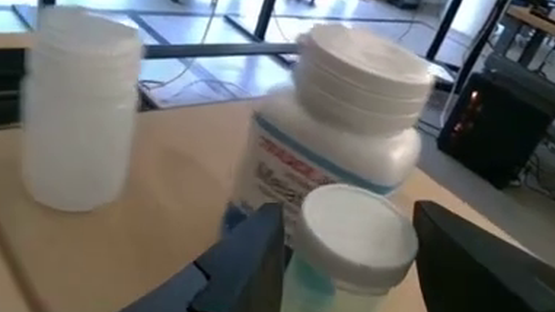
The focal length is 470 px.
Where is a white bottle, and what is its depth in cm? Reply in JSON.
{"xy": [332, 131], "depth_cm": 13.1}
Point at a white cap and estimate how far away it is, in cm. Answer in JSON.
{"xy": [354, 239], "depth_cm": 9.2}
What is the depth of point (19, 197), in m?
0.154
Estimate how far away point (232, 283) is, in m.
0.067
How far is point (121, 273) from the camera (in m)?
0.141
